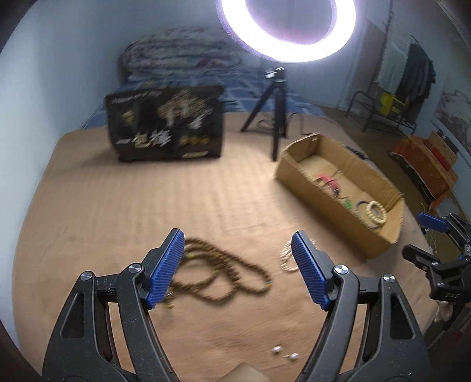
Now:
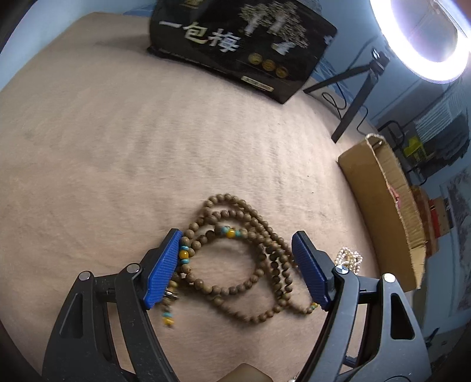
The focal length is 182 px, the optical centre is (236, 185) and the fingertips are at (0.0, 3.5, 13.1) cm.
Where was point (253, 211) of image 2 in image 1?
[206, 241]
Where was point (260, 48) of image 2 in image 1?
[183, 131]
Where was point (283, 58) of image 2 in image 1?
[201, 129]
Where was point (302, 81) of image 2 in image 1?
[221, 137]
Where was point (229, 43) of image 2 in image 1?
[164, 137]
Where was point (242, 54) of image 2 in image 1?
[174, 141]
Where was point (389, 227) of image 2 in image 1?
[334, 209]
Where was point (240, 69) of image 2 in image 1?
[179, 150]
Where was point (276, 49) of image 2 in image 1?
[192, 126]
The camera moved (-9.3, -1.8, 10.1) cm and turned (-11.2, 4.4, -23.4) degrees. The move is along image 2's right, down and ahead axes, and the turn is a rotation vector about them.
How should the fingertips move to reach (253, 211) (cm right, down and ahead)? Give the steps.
Same point in image 1: (206, 241)
Lens distortion: small
Without the rotation = (206, 241) rotated by (11.2, -4.4, 23.4) degrees = (180, 187)
Parallax in x = 180 - 253 = -73 px
Pixels from centre = 180 - 236 = -56 px
Depth = (focal length · move right - pixels from centre · move ahead) / parallax = (182 · (-9.3) - (-56) · 10.1) / (-73) = (-1692.6 - (-565.6)) / (-73) = -1127 / (-73) = 15.4 cm
Right of the camera = (x - centre x) · depth / focal length = (253 - 236) · 15.4 / 182 = 1.4 cm
Down from the camera = (y - centre y) · depth / focal length = (211 - 185) · 15.4 / 182 = 2.2 cm
From the fingertips = (right, down, depth) - fingertips = (1.4, 2.2, 15.4) - (0.0, 3.5, 13.1) = (1.4, -1.3, 2.3) cm
Between the fingers? no
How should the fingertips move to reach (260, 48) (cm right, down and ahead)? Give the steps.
Same point in image 1: (183, 131)
Lens distortion: too large to triangulate
Depth ≈ 18.3 cm
Right of the camera ≈ 3.1 cm
Down from the camera ≈ -17.7 cm
From the fingertips = (right, down, depth) - fingertips = (3.1, -17.7, 18.3) - (0.0, 3.5, 13.1) = (3.1, -21.2, 5.2) cm
Between the fingers? no
